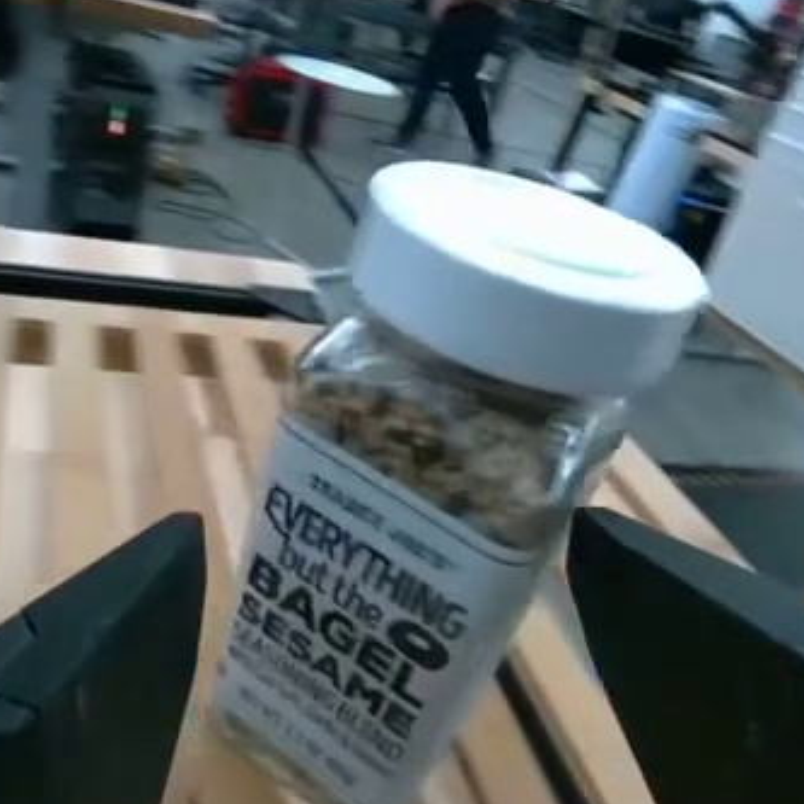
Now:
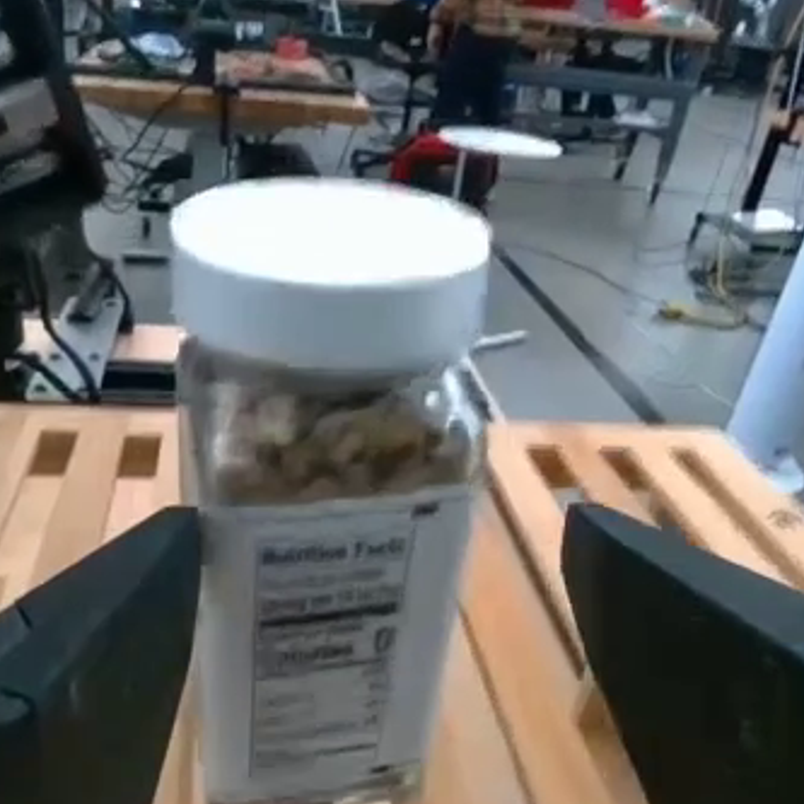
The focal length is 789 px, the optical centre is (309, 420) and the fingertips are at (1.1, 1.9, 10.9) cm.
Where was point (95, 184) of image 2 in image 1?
[11, 56]
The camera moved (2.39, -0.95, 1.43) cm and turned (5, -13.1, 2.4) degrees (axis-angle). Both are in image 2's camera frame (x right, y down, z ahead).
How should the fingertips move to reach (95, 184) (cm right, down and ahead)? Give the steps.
In image 1: (11, 56)
Lens distortion: small
Without the rotation = (11, 56) rotated by (-5, 13.1, -2.4) degrees = (198, 162)
Shift in x = 198 − 95 = 103 px
Pixels from centre = 198 − 309 = -111 px
Depth = (focal length × move right − pixels from centre × move ahead) ÷ shift = (789 × 2.39 − (-111) × 1.43) ÷ 103 = (1885.71 − (-158.73)) ÷ 103 = 2044.44 ÷ 103 = 19.8 cm
Right of the camera = (x − centre x) × depth ÷ focal length = (95 − 309) × 19.8 ÷ 789 = -5.4 cm
Down from the camera = (y − centre y) × depth ÷ focal length = (184 − 420) × 19.8 ÷ 789 = -5.9 cm
From the fingertips = (right, down, depth) − fingertips = (-5.4, -5.9, 19.8) − (1.1, 1.9, 10.9) = (-6.5, -7.8, 8.9) cm
Between the fingers? no
